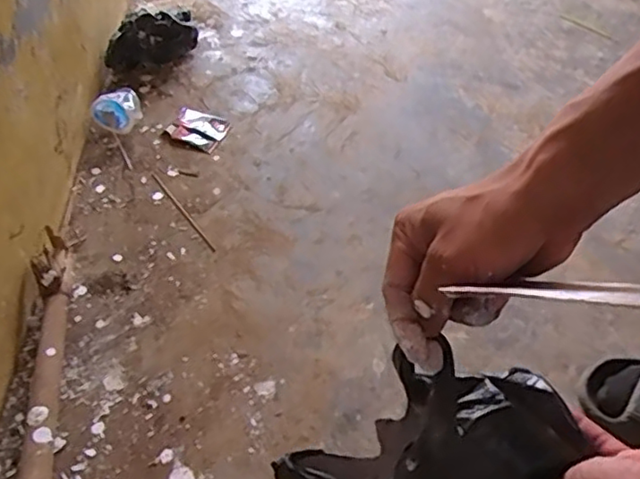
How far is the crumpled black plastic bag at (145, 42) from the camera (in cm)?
117.6
